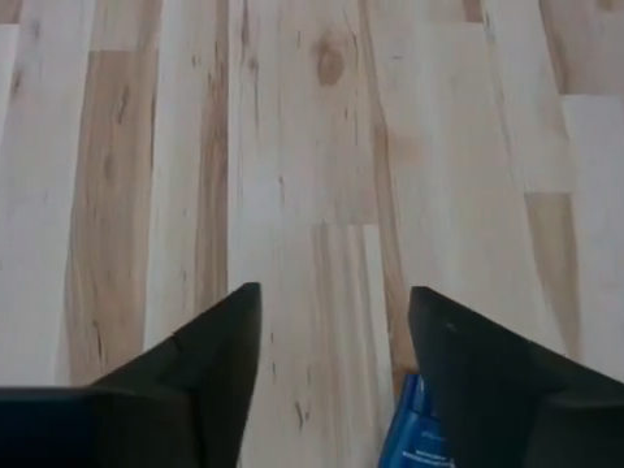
Identify the one closer to the camera: the spot at column 61, row 298 or the spot at column 234, row 63.
spot at column 61, row 298

Is the spot at column 246, row 302 at a shallower depth than the spot at column 482, row 384? (Y/N)
N.

How distant is the spot at column 38, row 121 from the spot at column 228, row 53 (inches)? Digits only.
4.8

What's the depth of the spot at column 38, row 121 in this frame (inches)? Digits only.
9.6

What's the distance to the spot at column 228, row 53 from the camera position (inches)? Digits only.
10.7

Judging from the image, how far is the spot at column 246, row 302 from the spot at column 61, row 298 (inches)? Digits only.
6.9

